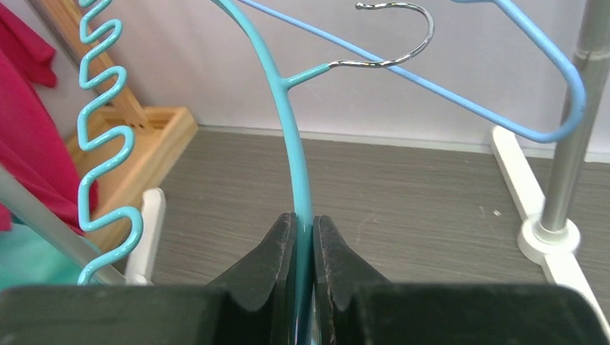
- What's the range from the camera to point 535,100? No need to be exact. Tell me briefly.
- From the viewpoint of this photo, point 535,100 is 51 centimeters away.
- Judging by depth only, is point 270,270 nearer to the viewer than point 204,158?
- yes
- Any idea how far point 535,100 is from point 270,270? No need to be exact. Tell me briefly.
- The distance separating point 535,100 and point 270,270 is roughly 54 centimeters.
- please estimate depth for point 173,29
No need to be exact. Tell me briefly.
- From the viewpoint of this photo, point 173,29 is 63 centimeters away.
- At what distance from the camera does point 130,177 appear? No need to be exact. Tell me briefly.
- Point 130,177 appears at a camera distance of 62 centimeters.
